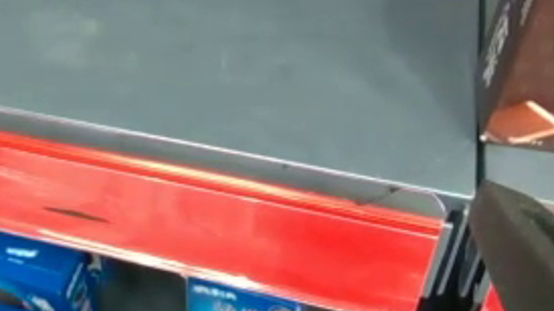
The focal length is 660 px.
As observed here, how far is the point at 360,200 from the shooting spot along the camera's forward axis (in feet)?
0.754

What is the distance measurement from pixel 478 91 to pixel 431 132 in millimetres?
26

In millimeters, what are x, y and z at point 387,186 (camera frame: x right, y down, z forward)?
(36, 11, 229)

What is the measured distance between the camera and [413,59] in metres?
0.278

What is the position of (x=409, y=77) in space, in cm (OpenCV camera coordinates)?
(5.0, -2.9, 27.0)

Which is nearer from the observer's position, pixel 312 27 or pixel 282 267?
pixel 282 267

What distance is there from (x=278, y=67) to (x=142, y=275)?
1.475 feet

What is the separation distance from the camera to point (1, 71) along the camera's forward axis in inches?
10.25

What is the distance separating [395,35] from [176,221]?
12.2 centimetres

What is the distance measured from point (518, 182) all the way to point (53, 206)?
166 millimetres

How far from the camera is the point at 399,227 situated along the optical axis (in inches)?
8.88

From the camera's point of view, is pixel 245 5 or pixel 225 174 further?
pixel 245 5

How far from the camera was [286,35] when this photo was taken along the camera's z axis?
286mm

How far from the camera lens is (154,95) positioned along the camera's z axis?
0.835 ft

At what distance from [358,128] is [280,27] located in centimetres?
6.8

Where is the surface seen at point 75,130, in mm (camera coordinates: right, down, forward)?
(-75, -10, 240)

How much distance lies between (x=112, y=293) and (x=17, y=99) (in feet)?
1.443

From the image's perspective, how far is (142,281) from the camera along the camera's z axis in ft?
2.171

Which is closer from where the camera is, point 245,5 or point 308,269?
point 308,269

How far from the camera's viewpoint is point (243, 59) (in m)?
0.273

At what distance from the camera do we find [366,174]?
232 mm
